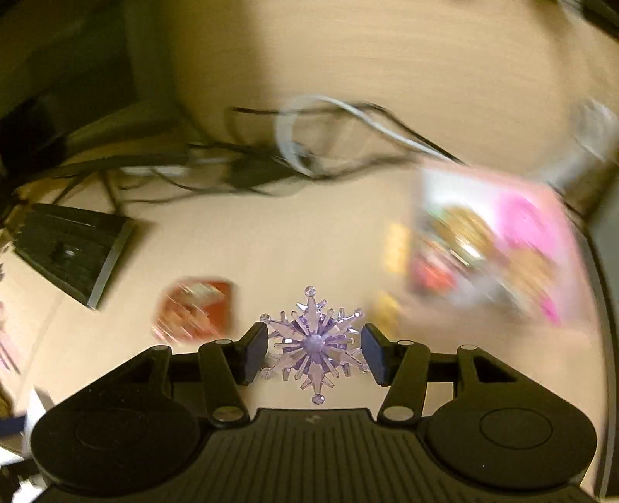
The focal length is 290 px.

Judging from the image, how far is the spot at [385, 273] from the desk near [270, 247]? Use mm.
About 131 millimetres.

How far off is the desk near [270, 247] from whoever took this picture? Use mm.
About 325 millimetres.

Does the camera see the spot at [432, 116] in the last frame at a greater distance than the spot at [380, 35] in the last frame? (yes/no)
Yes.

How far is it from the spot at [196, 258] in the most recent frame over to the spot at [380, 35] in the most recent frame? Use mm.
About 347 millimetres.

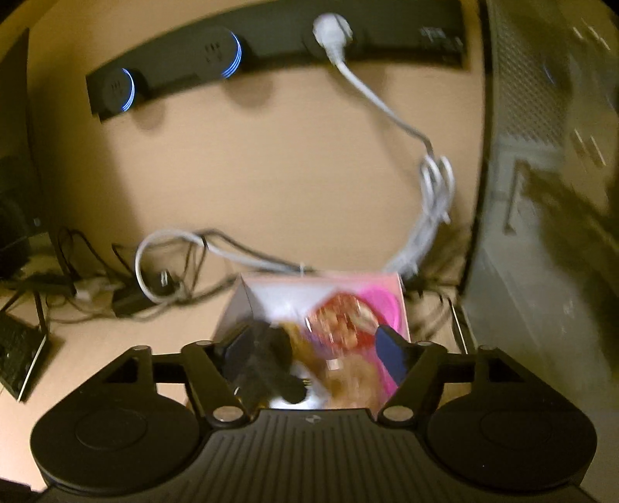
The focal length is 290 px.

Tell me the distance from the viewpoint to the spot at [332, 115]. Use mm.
About 286 millimetres.

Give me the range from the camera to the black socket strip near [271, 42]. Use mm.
About 232 millimetres.

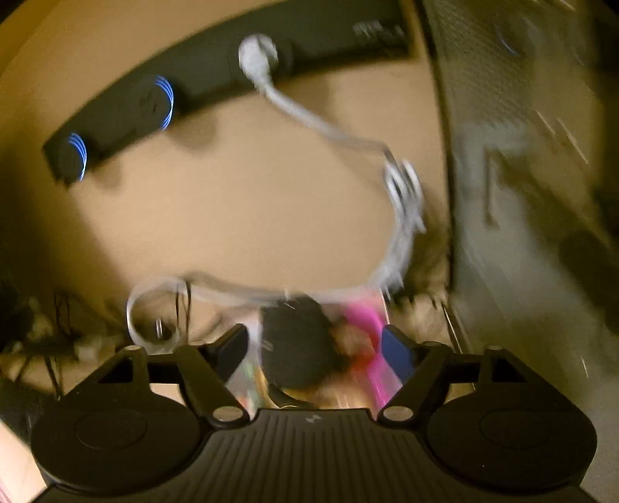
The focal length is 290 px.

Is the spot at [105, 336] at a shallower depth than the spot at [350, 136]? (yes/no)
No.

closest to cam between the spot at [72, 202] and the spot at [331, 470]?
The spot at [331, 470].

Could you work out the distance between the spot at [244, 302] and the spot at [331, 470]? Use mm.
About 311 millimetres.

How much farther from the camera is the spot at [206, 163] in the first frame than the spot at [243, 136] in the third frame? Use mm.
142 millimetres.

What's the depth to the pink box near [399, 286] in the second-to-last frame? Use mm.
About 297 millimetres.

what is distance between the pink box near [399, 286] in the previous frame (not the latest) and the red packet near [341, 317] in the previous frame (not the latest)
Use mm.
About 70 millimetres.

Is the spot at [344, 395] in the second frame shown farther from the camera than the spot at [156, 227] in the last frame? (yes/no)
No.

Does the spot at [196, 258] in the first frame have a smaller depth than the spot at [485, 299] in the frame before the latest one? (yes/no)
No.

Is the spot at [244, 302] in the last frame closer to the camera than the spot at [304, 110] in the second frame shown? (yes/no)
No.

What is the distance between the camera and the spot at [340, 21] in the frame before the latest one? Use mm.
About 180 millimetres.

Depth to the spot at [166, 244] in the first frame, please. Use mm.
About 344 millimetres.

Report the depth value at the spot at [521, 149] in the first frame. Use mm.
About 301 millimetres.

